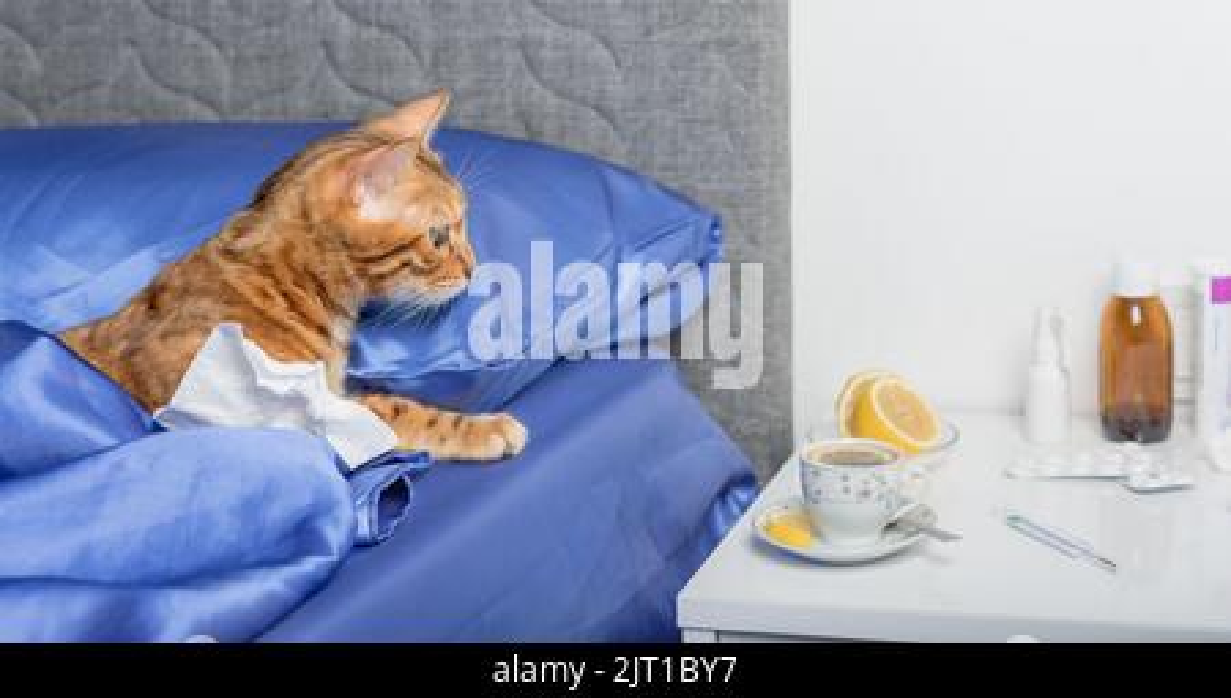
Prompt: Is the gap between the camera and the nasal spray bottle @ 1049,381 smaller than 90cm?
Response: No

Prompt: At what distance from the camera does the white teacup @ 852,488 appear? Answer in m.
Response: 1.751m

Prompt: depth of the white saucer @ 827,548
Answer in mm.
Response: 1772mm

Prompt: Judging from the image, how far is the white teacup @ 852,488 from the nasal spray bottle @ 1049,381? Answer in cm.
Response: 32.4cm

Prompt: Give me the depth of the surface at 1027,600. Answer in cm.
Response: 169.5cm

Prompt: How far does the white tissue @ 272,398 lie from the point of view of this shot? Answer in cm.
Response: 166.3cm

